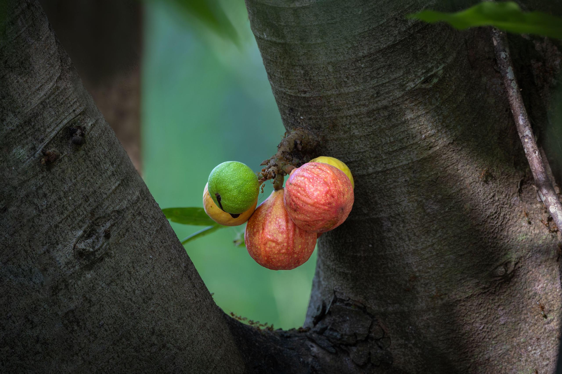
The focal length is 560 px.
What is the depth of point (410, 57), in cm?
25.9
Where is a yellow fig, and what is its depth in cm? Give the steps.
Position in the image: (223, 214)
Edge pixels: (203, 204), (248, 219)
Apparent size = sqrt((248 - 203)^2 + (219 - 204)^2) = 47 px
Actual size ≈ 2.3 cm
Depth = focal length * actual size / apparent size = 560 * 2.3 / 47 = 27.4 cm
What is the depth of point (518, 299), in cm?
29.6
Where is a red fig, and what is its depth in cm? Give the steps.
Position in the image: (277, 236)
Edge pixels: (258, 206), (295, 267)
Apparent size = sqrt((295 - 258)^2 + (267 - 206)^2) = 71 px
Actual size ≈ 3.4 cm
Depth = focal length * actual size / apparent size = 560 * 3.4 / 71 = 26.8 cm
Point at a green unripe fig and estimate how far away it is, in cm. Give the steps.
Position in the image: (233, 187)
Edge pixels: (220, 164), (246, 210)
Apparent size = sqrt((246 - 220)^2 + (210 - 164)^2) = 53 px
Actual size ≈ 2.4 cm
Depth = focal length * actual size / apparent size = 560 * 2.4 / 53 = 25.4 cm
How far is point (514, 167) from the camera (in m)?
0.30
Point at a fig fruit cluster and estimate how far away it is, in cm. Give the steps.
Position in the image: (281, 209)
Edge pixels: (206, 212), (352, 205)
Apparent size = sqrt((352 - 206)^2 + (212 - 205)^2) = 146 px
Actual size ≈ 6.6 cm
Depth = focal length * actual size / apparent size = 560 * 6.6 / 146 = 25.3 cm
